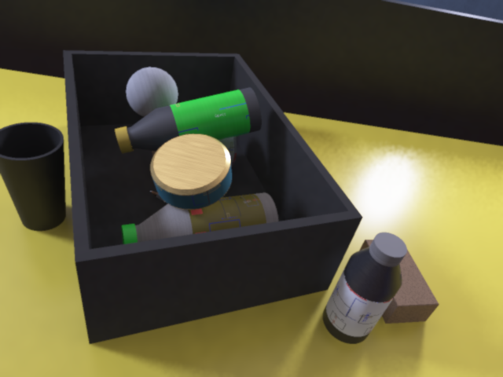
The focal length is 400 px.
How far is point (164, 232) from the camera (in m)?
0.417
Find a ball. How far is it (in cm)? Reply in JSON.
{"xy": [151, 90], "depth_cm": 50.5}
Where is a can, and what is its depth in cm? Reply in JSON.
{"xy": [192, 171], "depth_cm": 41.7}
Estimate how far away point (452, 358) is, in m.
0.429
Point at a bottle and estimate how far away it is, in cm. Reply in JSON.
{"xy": [365, 289], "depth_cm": 36.8}
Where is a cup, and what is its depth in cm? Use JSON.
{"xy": [34, 174], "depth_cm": 40.6}
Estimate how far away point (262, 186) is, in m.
0.591
